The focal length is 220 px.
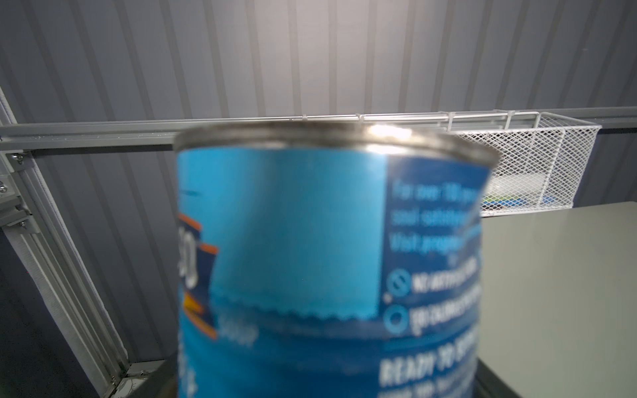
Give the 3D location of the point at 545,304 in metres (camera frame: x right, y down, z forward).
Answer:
(0.168, 0.073, 0.166)

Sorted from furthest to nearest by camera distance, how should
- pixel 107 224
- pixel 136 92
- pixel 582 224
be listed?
pixel 107 224
pixel 136 92
pixel 582 224

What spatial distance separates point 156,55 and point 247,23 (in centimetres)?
13.7

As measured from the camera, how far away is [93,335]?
0.45 metres

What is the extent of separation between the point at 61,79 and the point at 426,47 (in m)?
0.53

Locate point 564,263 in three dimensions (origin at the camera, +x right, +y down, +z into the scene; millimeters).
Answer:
(225, 55, 204)

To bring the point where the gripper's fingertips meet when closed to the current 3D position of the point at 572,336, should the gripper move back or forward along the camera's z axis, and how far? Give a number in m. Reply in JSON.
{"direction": "forward", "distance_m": 0.049}

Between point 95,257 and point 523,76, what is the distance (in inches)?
31.73

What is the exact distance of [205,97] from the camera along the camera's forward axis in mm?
339

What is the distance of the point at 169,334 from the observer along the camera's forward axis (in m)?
0.50

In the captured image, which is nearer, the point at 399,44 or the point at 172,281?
the point at 399,44

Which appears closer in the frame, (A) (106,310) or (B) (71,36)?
(B) (71,36)

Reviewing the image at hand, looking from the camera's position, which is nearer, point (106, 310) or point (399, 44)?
point (399, 44)

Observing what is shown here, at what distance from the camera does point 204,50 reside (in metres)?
0.32

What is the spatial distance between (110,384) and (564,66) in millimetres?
1039

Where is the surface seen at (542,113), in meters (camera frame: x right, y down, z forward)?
(0.350, -0.125, 0.349)

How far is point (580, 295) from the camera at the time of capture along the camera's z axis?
172mm

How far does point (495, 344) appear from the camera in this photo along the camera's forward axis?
0.14 m

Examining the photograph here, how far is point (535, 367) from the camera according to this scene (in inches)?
5.02

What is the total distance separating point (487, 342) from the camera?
5.56 inches

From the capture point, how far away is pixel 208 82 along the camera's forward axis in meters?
0.33

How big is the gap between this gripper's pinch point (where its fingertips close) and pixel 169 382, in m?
0.05

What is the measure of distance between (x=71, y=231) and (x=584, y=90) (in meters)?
0.92

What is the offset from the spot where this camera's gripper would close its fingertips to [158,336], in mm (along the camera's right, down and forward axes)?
(-358, 236, 404)

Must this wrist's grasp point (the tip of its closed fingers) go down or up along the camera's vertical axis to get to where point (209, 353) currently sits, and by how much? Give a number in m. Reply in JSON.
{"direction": "up", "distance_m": 0.019}

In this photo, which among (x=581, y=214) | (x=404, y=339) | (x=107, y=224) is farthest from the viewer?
(x=107, y=224)
